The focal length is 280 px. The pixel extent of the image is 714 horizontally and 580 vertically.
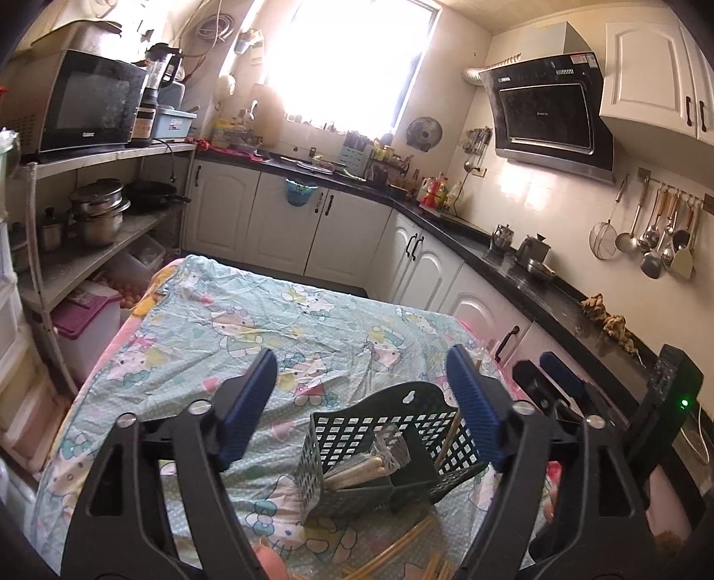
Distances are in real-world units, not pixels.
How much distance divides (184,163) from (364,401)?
5.282 feet

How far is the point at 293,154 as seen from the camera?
1.87 metres

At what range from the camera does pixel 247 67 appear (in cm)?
143.0

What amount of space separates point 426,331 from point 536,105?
131.7cm

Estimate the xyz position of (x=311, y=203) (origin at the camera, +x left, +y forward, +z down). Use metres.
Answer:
(0.264, 1.543, -0.503)

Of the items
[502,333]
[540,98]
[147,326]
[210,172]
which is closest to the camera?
[147,326]

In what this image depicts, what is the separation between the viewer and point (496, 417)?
2.85 inches

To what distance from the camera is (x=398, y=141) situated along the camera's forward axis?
6.375 ft

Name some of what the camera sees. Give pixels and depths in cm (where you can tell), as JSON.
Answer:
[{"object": "cartoon-print tablecloth", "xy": [268, 326], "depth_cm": 47.8}, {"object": "dark green perforated utensil basket", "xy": [358, 425], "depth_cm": 24.0}, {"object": "black counter", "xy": [516, 277]}]

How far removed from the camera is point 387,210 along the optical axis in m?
1.65

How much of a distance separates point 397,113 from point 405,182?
24.36 inches

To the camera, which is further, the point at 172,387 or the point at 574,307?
the point at 574,307

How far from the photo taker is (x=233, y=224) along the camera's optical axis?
151.0 centimetres

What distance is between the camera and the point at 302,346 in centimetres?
46.6

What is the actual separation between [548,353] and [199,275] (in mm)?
610

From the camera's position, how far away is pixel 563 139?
0.90 m

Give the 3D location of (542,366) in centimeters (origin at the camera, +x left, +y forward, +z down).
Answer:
(-18.1, 22.1, 7.6)

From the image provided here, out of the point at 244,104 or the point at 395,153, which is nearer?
the point at 244,104
